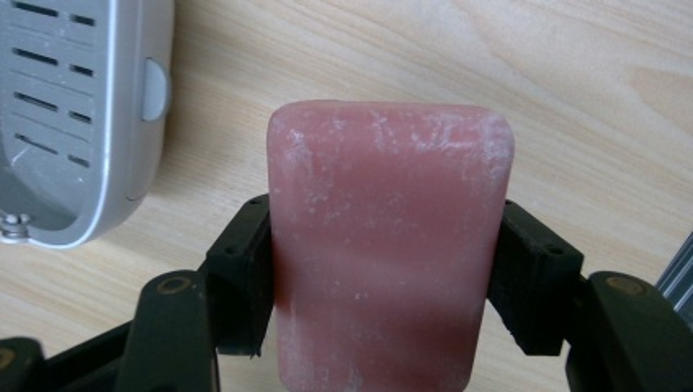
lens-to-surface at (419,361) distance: 8.3 centimeters
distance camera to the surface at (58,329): 20.2 centimeters
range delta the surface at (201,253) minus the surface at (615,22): 4.4 centimeters
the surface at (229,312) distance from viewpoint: 7.3 centimeters
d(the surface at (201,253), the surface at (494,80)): 15.9 centimeters
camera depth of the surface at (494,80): 14.7 centimeters
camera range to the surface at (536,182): 15.5 centimeters
